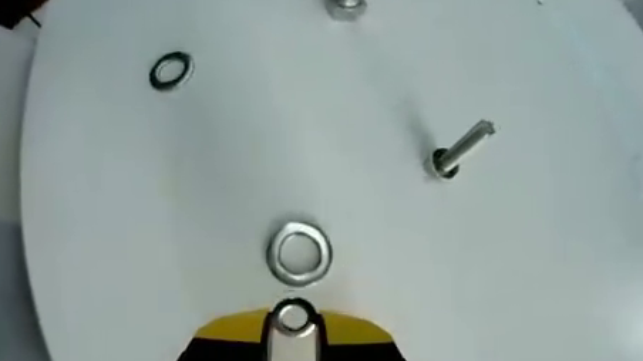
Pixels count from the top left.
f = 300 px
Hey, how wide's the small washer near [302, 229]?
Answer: 3.5 cm.
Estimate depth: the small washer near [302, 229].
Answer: 16.4 cm.
